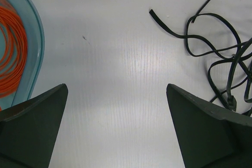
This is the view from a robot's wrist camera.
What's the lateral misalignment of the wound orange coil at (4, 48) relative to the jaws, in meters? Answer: left: 0.160
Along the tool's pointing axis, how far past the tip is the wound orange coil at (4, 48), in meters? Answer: 0.092
